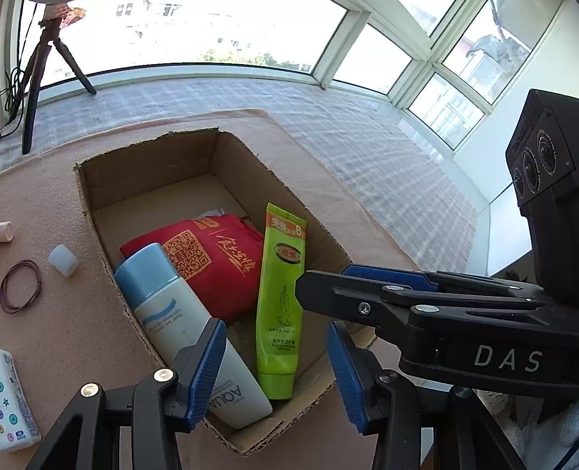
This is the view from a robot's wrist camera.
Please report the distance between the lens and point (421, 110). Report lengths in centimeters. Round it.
128 cm
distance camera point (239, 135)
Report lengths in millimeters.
399 mm
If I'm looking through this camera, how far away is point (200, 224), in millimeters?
212 mm
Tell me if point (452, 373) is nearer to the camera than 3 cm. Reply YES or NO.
NO
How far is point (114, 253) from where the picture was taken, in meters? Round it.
0.20 m
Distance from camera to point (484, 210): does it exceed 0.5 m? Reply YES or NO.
YES
